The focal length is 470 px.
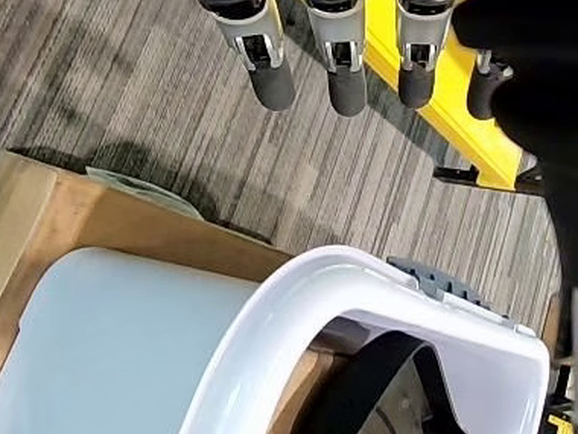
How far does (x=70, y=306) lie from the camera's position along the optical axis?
0.324 m

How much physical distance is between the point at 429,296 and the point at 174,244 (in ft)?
0.823

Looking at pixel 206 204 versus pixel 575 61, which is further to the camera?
pixel 206 204

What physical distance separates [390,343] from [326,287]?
11.3cm

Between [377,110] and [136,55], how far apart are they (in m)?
0.401

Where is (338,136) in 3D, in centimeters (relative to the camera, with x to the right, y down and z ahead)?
(7.8, -12.7, 74.1)

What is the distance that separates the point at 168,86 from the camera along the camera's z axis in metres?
0.557

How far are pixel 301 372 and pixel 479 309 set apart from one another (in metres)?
0.130

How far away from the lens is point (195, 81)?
57.6 cm

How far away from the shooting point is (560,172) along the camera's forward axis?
5.5cm

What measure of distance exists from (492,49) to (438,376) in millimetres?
281

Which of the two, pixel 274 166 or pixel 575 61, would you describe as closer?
pixel 575 61

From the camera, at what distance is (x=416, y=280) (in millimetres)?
237

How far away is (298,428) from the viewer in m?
0.265

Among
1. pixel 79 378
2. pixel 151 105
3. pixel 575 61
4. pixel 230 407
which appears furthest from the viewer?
pixel 151 105

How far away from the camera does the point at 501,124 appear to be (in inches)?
2.51

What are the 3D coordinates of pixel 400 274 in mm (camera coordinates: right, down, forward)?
(55, 29, 229)

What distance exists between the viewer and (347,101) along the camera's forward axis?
0.611 ft

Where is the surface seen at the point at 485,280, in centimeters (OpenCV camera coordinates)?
(47.9, 15.7, 110.0)

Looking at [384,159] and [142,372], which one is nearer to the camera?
[142,372]

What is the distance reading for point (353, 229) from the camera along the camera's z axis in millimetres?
789

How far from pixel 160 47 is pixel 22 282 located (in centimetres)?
29.8

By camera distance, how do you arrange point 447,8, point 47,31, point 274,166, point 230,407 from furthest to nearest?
point 274,166 > point 47,31 > point 230,407 > point 447,8
